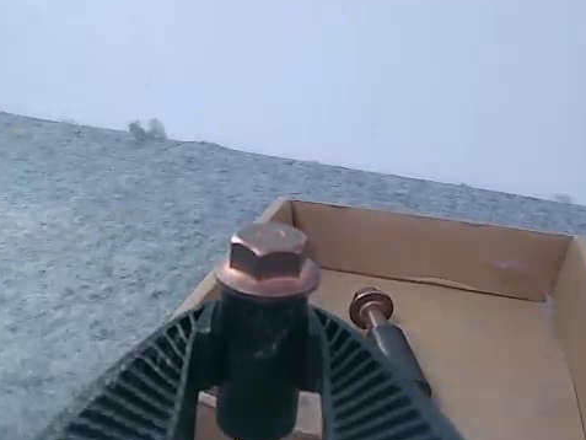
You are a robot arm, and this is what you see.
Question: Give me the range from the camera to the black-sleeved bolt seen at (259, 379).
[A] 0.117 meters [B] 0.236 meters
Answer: A

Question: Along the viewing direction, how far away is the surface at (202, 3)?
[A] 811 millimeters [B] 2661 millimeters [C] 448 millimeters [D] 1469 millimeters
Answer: C

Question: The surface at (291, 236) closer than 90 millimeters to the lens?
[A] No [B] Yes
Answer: A

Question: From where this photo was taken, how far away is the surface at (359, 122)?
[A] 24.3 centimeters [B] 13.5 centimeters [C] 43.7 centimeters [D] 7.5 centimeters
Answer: C

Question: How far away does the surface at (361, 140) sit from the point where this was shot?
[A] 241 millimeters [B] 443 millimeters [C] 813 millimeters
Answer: B

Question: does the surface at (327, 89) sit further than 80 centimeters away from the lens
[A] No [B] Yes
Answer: A

